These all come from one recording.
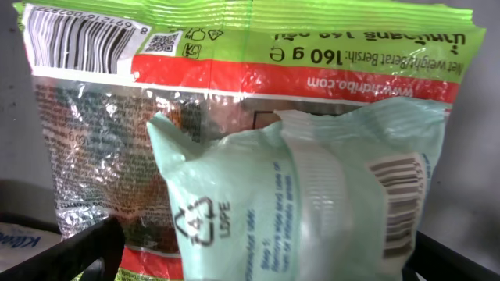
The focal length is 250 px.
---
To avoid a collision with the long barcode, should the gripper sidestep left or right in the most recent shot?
left
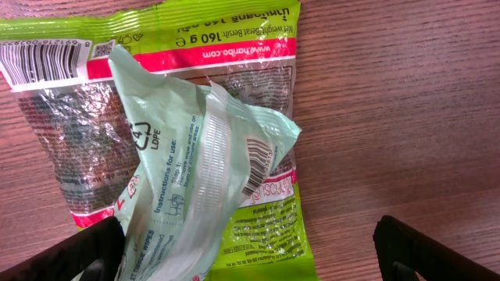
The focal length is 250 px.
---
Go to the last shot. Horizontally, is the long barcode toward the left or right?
left
